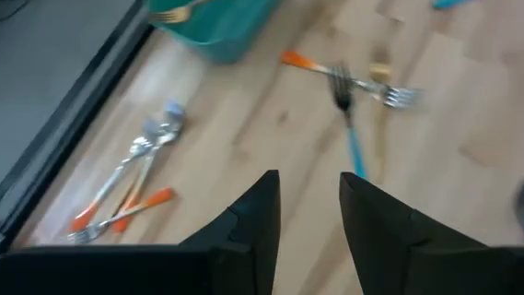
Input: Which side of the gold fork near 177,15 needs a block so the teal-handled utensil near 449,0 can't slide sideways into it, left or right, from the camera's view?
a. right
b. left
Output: a
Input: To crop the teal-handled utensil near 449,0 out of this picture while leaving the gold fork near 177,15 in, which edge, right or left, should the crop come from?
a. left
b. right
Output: b
